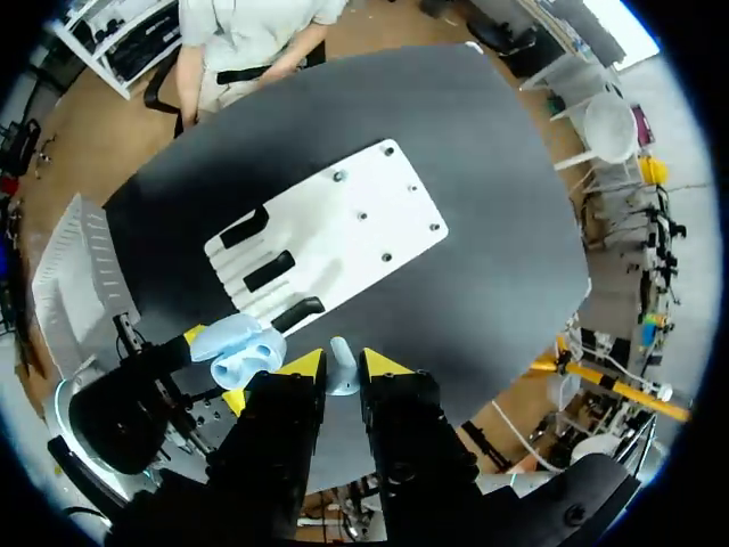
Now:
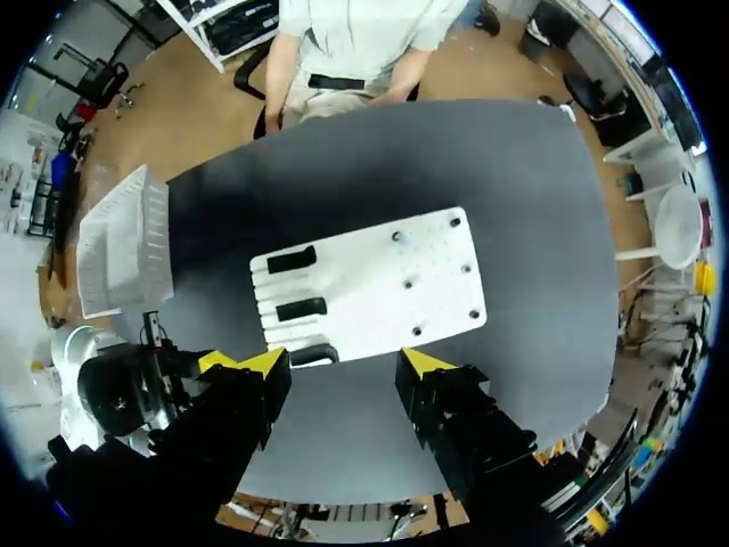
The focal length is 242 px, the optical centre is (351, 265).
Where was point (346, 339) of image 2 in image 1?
[324, 284]
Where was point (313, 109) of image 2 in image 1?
[226, 102]
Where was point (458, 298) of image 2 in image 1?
[413, 215]
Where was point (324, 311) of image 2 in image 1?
[292, 264]
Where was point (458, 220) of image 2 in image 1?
[391, 149]
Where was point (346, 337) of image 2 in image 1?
[324, 283]
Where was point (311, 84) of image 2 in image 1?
[220, 82]
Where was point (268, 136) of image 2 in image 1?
[187, 131]
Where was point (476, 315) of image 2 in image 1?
[437, 226]
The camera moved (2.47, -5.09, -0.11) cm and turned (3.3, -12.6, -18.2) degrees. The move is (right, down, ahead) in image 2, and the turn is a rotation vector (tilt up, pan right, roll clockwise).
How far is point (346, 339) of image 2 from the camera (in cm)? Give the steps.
Match in image 1: (324, 284)
Lens distortion: small
With the camera's turn undone = (324, 284) rotated by (-3.3, 12.6, 18.2) degrees = (370, 297)
Shift in y = 297 - 339 = -42 px
Pixels from centre = 297 - 265 = 32 px
Depth = (focal length * move down - pixels from centre * move ahead) / shift = (242 * (-5.09) - 32 * (-0.11)) / (-42) = (-1231.78 - (-3.52)) / (-42) = -1228.26 / (-42) = 29.2 cm
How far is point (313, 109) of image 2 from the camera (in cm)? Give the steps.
Match in image 1: (226, 102)
Lens distortion: too large to triangulate
Depth by eye: about 56.0 cm
